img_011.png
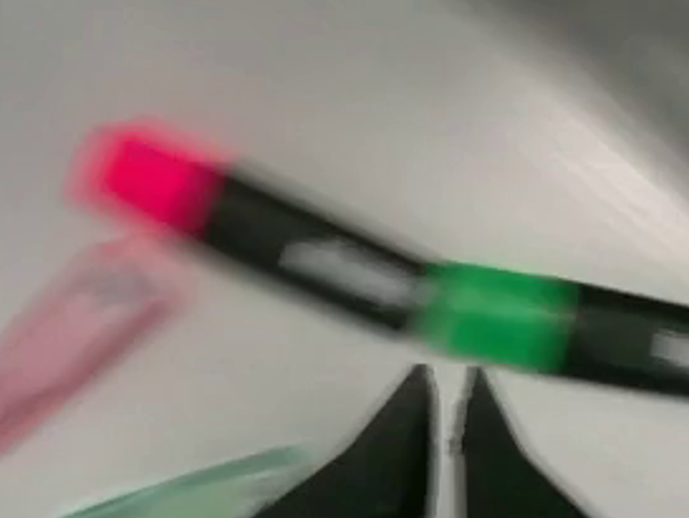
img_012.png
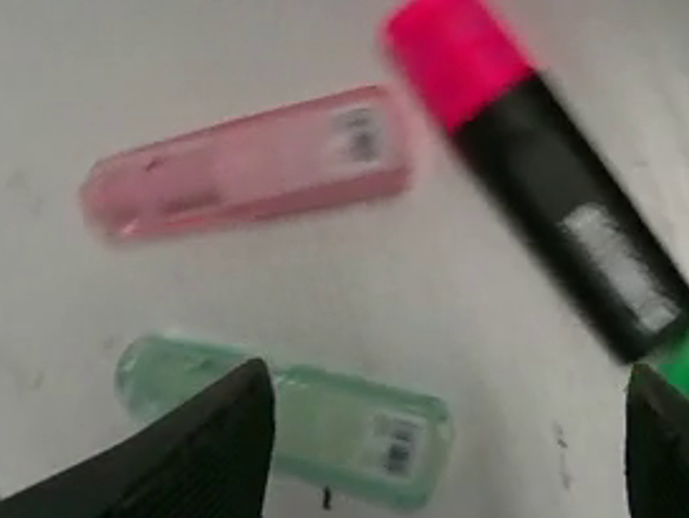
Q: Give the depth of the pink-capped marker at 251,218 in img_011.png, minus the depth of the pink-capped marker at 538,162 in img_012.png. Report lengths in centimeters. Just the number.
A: 4.1
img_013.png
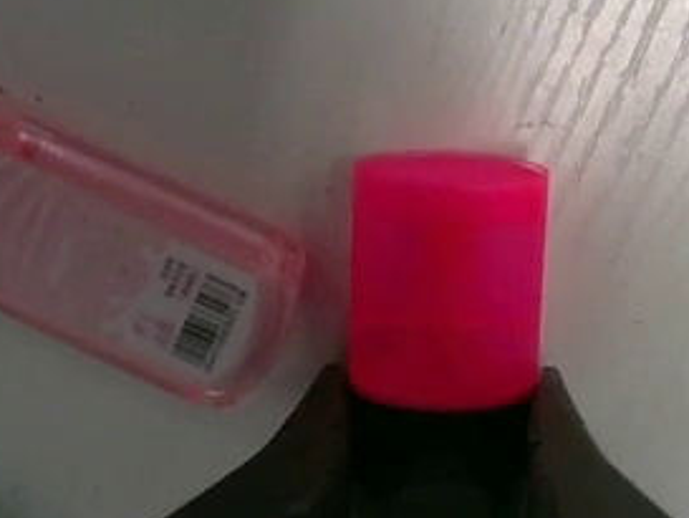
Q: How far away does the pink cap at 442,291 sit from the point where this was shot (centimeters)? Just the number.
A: 12.7
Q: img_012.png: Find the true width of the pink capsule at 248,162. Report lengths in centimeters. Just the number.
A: 2.6
